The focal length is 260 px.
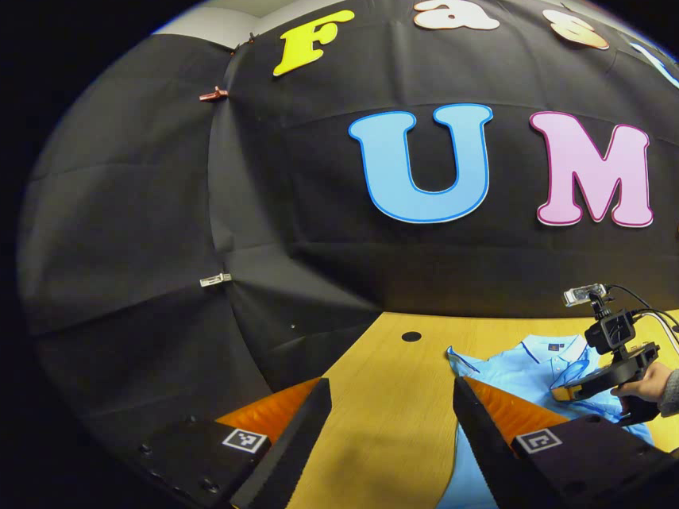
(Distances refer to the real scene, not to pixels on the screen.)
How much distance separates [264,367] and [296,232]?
1.654 feet

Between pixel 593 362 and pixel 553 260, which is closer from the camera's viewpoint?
pixel 593 362

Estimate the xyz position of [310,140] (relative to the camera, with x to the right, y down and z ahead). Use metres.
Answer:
(-0.093, -0.343, 0.620)

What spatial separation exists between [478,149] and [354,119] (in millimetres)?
308

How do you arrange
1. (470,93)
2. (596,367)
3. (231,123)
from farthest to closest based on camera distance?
1. (231,123)
2. (470,93)
3. (596,367)

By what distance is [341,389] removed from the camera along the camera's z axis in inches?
17.42

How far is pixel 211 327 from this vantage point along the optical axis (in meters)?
0.65

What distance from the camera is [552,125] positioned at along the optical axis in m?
0.34

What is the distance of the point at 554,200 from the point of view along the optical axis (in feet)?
1.30

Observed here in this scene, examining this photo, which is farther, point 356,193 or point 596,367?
point 356,193

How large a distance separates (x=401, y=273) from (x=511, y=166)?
0.41m

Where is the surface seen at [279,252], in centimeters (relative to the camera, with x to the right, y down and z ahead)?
(-17.9, -0.7, 74.7)

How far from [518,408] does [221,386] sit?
2.689 feet

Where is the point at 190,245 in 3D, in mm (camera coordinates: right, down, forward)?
(-414, -32, 617)

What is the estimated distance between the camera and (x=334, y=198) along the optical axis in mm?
650

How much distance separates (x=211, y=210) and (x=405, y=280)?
0.60 m

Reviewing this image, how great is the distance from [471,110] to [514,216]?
29.6cm

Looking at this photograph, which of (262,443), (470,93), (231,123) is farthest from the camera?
(231,123)

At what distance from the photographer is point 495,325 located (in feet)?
1.80

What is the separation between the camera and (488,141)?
43.6 centimetres

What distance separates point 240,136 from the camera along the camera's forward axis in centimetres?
67.9

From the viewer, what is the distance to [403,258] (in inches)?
24.93

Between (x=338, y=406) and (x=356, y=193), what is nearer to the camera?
(x=338, y=406)
